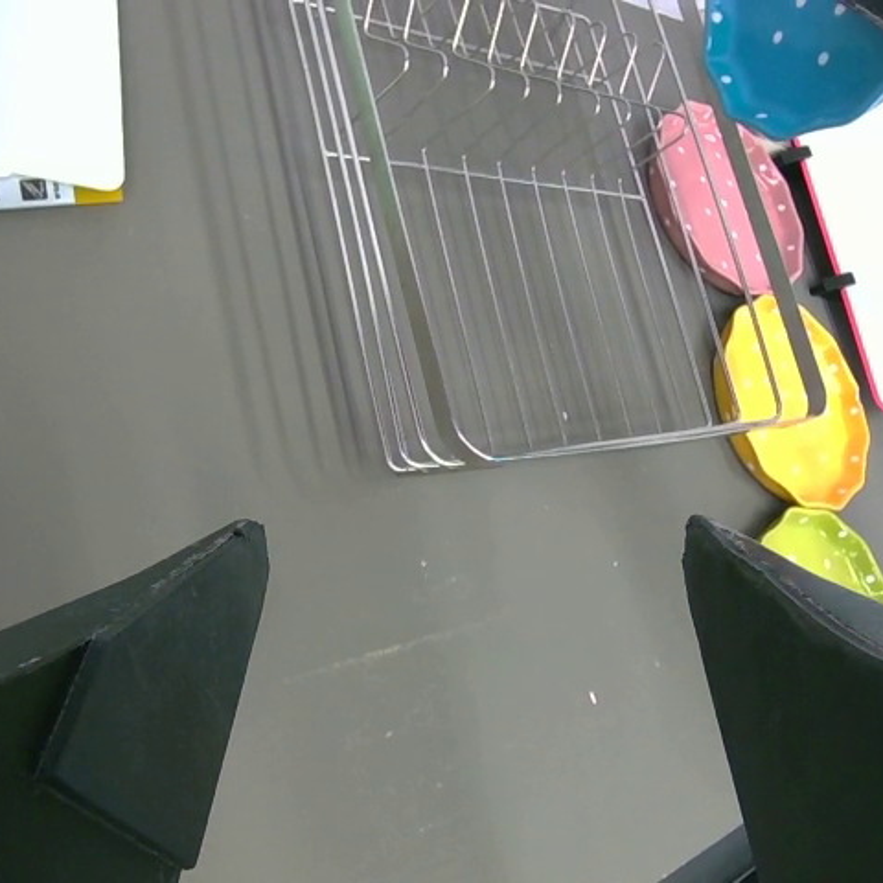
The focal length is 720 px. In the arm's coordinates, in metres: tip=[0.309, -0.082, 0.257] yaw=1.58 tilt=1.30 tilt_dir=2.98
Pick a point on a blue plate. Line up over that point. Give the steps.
Blue plate: at (795, 65)
Spot straight below the gripper: (213, 641)
Gap right in the picture ~ 0.261 m
Gap up in the picture ~ 0.341 m
Picture right, in the arm's axes = (cos(yaw), sin(yaw)) = (cos(1.58), sin(1.58)) = (-0.009, 1.000)
Picture up, in the arm's axes = (-sin(yaw), cos(yaw)) = (-1.000, -0.009)
Move = gap right * picture right + gap up * picture up = 0.261 * (-0.009, 1.000) + 0.341 * (-1.000, -0.009) = (-0.343, 0.258) m
Target = tip + move = (0.309, -0.082) + (-0.343, 0.258) = (-0.034, 0.176) m
Length of the move = sqrt((-0.343)**2 + 0.258**2) = 0.429 m
Already lined up (within 0.02 m)? 0.429 >= 0.02, so no
